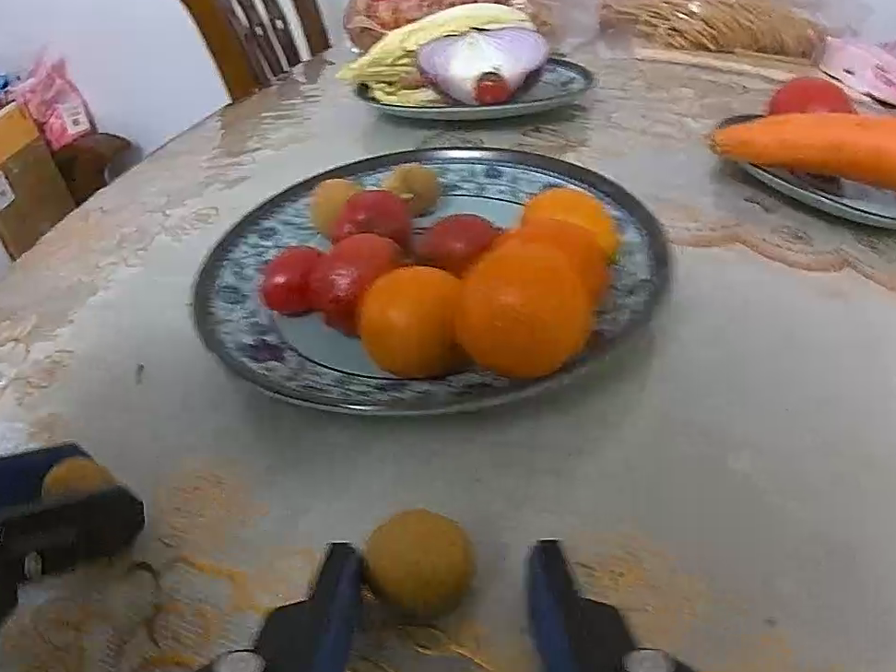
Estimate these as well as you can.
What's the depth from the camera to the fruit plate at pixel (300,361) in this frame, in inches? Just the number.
7.0
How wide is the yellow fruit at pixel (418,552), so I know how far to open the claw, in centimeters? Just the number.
2.3
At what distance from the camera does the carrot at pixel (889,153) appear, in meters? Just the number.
0.206
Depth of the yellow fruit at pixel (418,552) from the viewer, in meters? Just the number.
0.112
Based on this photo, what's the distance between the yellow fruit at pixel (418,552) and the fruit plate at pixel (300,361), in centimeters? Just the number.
8.9
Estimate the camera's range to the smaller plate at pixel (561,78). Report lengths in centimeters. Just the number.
38.0
